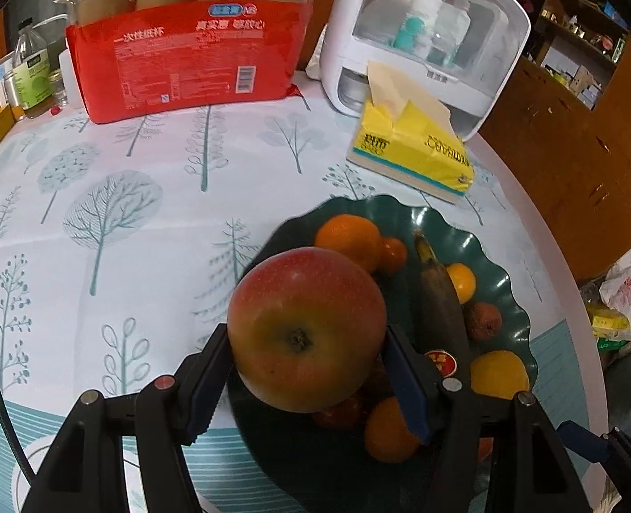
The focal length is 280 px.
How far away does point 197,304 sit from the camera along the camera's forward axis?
0.163m

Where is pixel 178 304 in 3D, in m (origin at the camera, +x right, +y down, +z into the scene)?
(-0.088, 0.031, 0.160)

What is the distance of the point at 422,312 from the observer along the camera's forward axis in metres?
0.166

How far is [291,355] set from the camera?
9.0 centimetres

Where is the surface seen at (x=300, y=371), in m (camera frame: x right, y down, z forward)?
(-0.005, 0.040, 0.090)

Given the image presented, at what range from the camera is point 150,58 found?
19.5 cm

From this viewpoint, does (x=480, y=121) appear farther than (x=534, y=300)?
Yes

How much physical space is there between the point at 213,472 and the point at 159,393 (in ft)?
0.305

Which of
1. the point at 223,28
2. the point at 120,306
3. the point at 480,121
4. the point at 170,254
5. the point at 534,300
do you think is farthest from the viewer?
the point at 480,121

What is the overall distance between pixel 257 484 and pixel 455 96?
0.437 m

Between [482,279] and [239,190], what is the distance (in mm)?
227

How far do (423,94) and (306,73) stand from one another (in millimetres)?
240

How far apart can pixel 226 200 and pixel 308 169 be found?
89mm

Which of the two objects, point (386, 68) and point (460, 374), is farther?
point (386, 68)

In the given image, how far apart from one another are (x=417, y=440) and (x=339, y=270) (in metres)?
0.099

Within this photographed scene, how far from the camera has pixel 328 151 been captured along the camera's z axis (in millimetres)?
281

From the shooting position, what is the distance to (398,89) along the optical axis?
0.240m

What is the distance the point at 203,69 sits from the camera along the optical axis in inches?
9.41

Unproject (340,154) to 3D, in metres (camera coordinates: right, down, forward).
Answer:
(0.027, -0.110, 0.282)

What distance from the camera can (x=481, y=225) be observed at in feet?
0.917

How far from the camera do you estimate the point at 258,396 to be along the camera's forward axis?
0.096 meters

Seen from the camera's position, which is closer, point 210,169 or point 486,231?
point 210,169

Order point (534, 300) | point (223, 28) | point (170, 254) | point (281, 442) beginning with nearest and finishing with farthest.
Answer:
1. point (281, 442)
2. point (170, 254)
3. point (223, 28)
4. point (534, 300)
